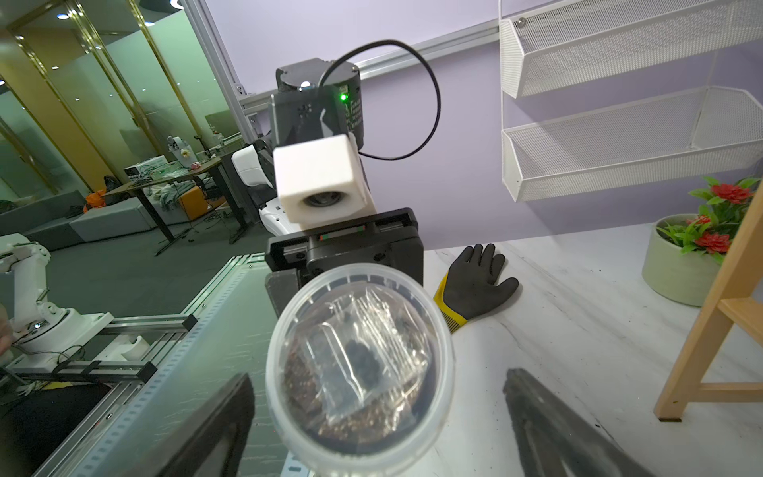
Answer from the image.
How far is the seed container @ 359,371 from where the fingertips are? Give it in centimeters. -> 0.8 cm
